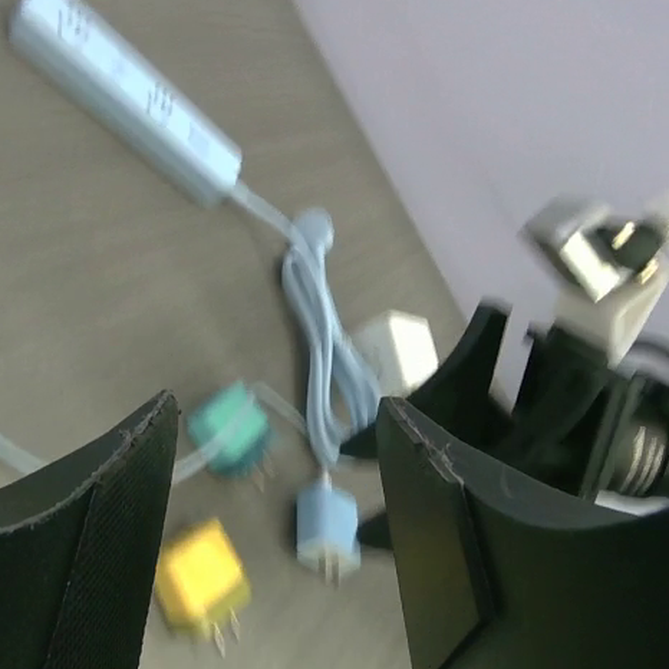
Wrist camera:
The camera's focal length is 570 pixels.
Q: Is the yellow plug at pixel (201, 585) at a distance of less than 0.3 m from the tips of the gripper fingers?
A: yes
